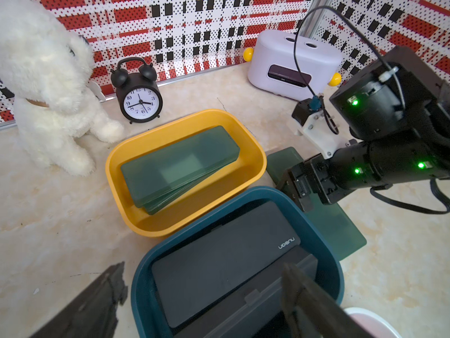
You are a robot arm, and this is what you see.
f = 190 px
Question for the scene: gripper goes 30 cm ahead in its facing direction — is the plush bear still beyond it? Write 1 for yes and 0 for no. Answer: 0
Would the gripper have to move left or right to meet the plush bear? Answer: Left, I think.
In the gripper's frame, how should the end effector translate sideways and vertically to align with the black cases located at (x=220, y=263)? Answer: Go 2.5 cm to the right and 12.0 cm down.
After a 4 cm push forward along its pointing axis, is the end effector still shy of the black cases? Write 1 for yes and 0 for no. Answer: 1
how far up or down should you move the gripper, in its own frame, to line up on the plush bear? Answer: Looks like 6.5 cm up.
